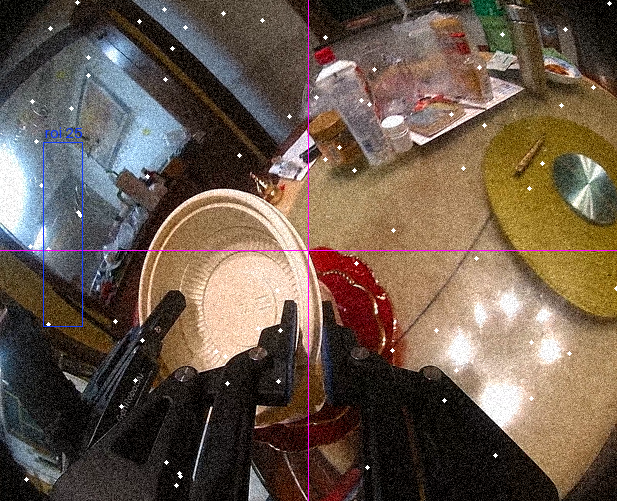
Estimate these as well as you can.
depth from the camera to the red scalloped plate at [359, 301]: 203 millimeters
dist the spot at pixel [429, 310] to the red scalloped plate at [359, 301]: 84 millimeters
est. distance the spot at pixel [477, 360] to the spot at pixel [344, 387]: 185 millimeters
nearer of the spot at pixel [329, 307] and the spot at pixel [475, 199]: the spot at pixel [329, 307]
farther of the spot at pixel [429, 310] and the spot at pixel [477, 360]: the spot at pixel [429, 310]
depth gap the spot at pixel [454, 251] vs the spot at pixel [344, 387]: 165 millimeters
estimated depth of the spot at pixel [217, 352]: 161 millimeters
